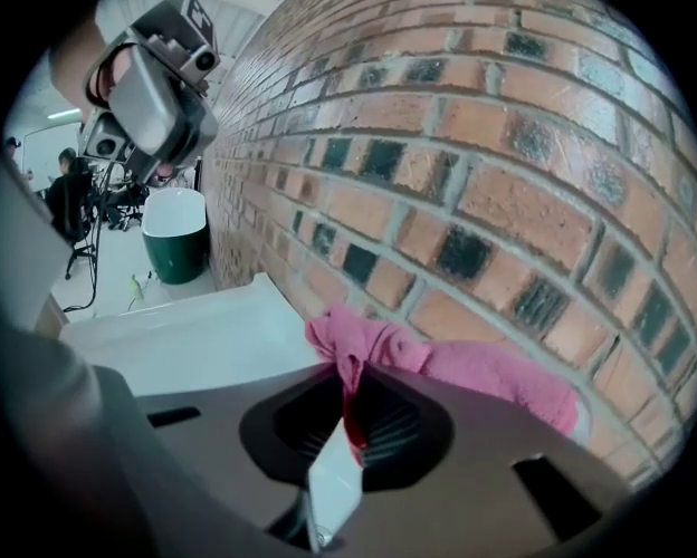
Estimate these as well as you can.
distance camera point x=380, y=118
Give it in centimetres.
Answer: 14.5 cm
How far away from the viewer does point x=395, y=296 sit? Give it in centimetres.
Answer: 18.1 cm
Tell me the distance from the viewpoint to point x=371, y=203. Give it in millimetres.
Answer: 178 mm
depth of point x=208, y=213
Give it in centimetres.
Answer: 124.1 cm
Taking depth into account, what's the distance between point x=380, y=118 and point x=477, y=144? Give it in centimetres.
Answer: 11.1 cm
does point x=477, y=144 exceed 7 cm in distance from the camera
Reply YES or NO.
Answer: YES
